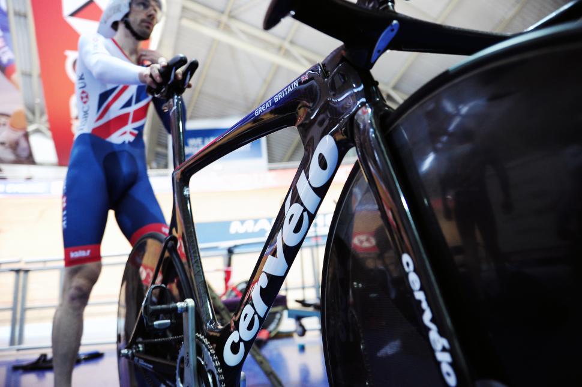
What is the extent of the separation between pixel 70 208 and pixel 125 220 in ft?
0.69

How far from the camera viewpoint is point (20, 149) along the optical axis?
6.94 meters

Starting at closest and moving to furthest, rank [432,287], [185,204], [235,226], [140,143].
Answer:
[432,287] → [185,204] → [140,143] → [235,226]

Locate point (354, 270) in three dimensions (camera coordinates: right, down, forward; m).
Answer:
(0.12, 0.15, 0.82)

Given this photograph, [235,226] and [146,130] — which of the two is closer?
[235,226]

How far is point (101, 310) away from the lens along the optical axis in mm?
7336

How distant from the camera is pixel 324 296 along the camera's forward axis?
0.88 m

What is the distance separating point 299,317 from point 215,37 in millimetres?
8236

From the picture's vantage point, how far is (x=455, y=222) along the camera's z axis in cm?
59

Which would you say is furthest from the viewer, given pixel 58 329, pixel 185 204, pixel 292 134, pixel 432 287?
pixel 292 134

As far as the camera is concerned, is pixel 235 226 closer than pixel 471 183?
No

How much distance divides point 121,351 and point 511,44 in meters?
1.33

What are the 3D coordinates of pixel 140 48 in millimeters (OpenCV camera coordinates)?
(-721, -691, 2016)

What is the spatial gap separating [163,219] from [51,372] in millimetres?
1646

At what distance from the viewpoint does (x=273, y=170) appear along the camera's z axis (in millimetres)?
10023

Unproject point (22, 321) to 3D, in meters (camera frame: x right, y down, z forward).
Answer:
(-2.48, 1.19, 3.90)

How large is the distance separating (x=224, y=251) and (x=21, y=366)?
1.98 m

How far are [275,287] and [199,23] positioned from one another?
1000 cm

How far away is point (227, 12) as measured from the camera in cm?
986

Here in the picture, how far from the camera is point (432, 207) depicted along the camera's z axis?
607 millimetres

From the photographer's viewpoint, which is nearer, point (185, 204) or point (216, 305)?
point (185, 204)

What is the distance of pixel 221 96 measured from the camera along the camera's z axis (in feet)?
41.5

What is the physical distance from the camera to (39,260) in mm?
3834
